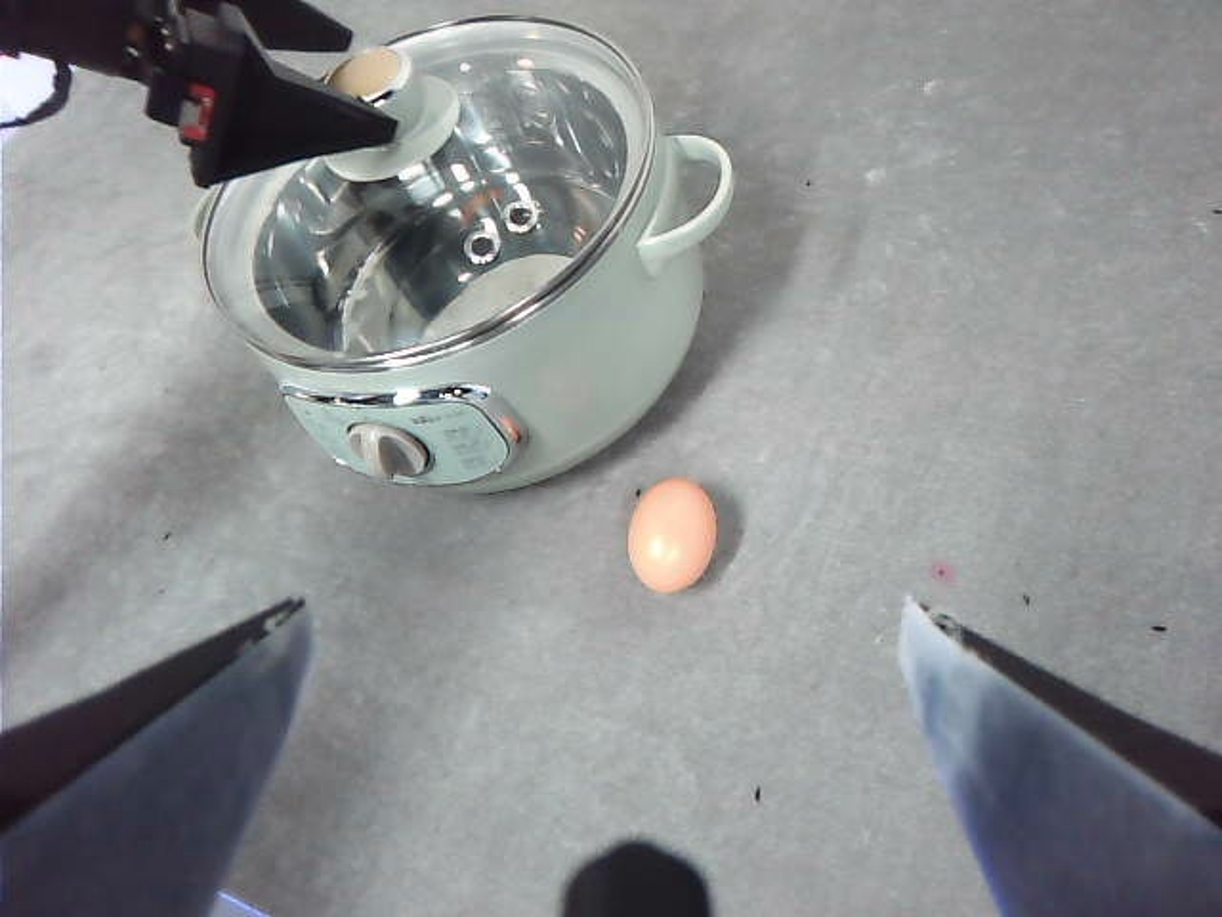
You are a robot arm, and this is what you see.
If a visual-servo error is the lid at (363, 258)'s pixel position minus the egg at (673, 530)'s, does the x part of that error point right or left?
left

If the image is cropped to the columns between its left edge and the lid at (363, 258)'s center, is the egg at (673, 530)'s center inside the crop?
no

